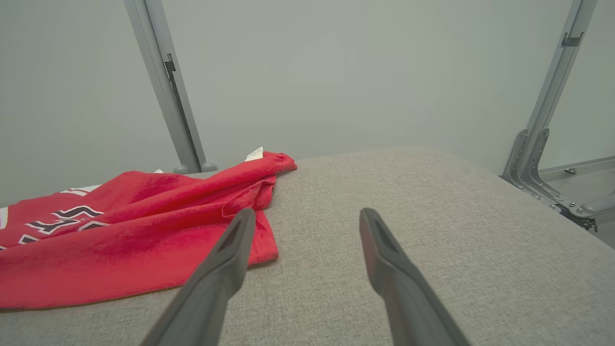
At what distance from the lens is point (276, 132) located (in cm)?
67.9

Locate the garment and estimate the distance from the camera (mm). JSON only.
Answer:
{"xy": [123, 244], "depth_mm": 207}

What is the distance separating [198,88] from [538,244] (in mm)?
641

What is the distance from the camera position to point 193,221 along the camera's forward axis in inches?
9.13

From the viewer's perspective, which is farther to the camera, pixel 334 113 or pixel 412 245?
pixel 334 113

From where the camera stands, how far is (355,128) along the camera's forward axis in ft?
2.321

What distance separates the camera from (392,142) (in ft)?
2.436

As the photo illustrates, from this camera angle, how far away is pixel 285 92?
0.636 metres

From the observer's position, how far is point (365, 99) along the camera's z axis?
675mm

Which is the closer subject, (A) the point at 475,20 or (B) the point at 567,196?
(A) the point at 475,20

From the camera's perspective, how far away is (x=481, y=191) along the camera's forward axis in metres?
0.290

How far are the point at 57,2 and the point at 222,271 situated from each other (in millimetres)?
702

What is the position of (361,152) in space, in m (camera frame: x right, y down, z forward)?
(0.086, -0.032, 0.422)

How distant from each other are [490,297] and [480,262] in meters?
0.032

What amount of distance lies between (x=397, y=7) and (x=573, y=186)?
0.842 metres

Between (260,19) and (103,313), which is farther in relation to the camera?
(260,19)

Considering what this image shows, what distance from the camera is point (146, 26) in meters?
0.533

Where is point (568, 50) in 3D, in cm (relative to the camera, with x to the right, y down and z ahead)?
(68.3, -32.1, 68.1)
